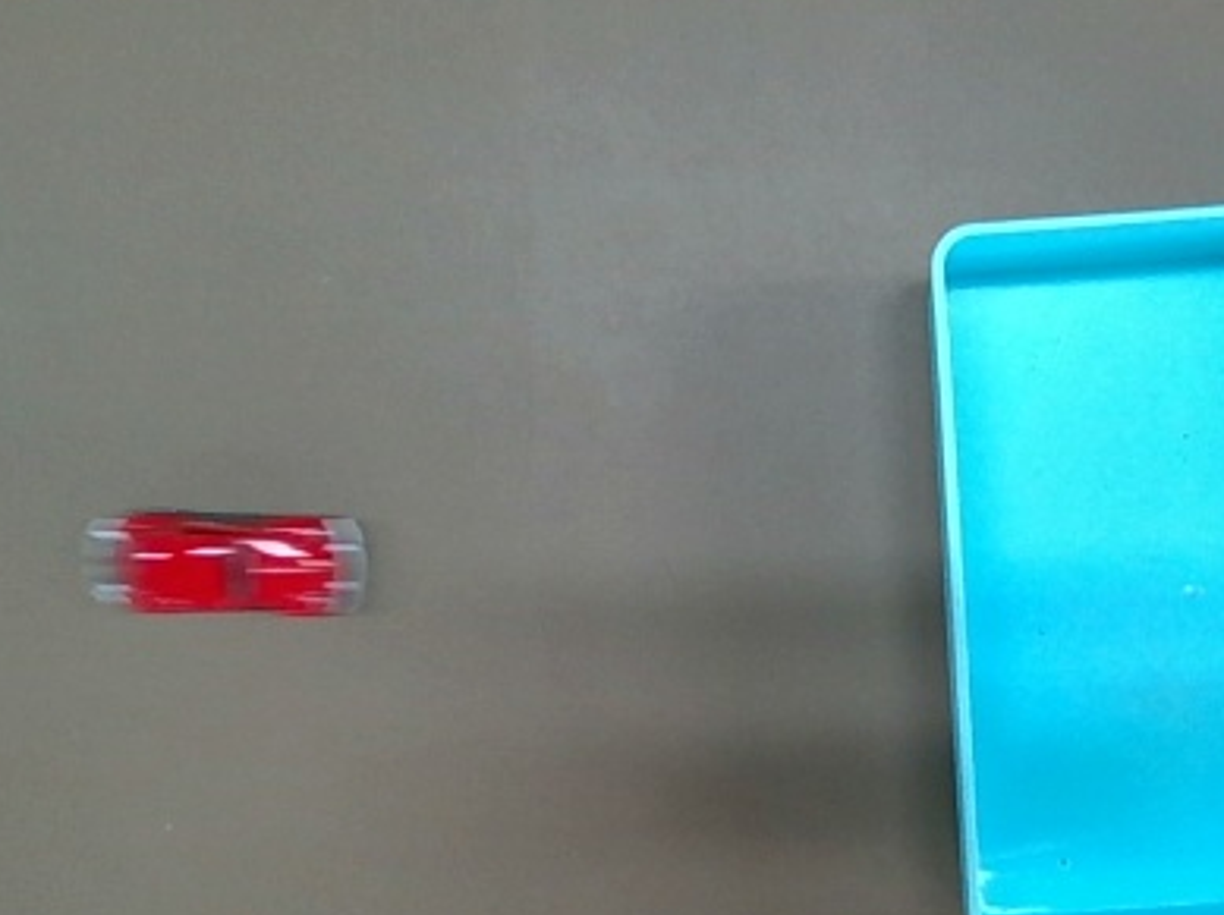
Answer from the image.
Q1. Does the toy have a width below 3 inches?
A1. yes

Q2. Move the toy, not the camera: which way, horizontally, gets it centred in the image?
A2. right

